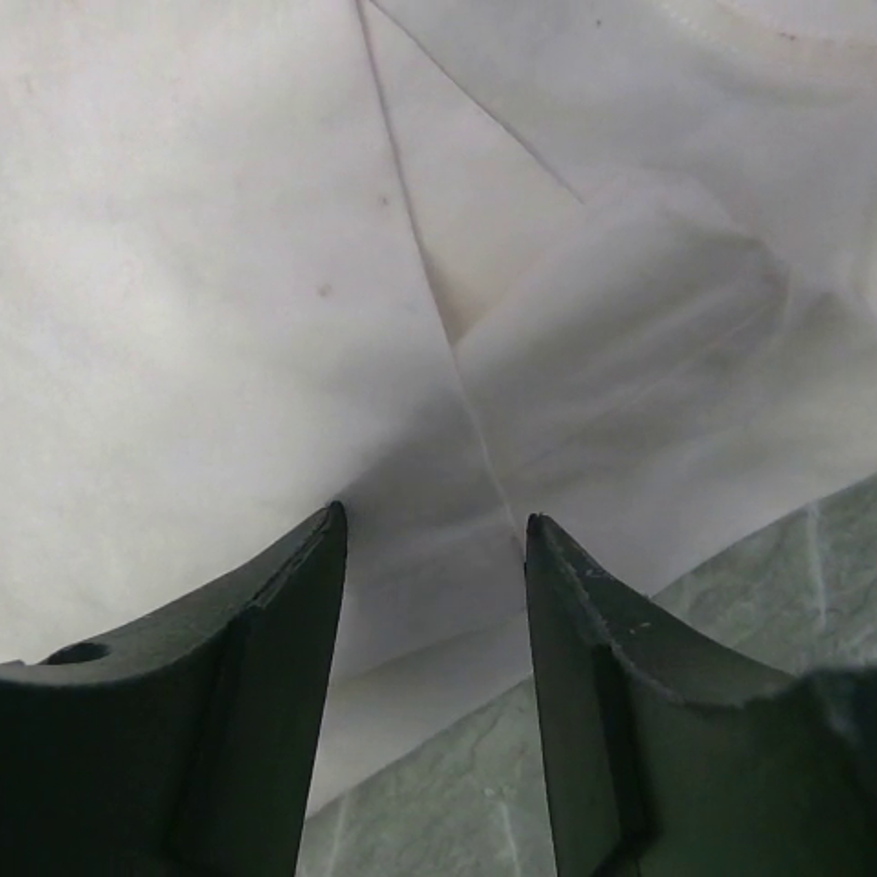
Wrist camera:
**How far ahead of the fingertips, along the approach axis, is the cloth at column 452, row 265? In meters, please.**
0.044 m

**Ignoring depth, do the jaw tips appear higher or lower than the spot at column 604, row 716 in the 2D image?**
higher

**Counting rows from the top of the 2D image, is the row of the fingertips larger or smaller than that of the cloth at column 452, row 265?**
larger

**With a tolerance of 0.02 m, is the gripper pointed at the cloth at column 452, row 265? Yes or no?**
no

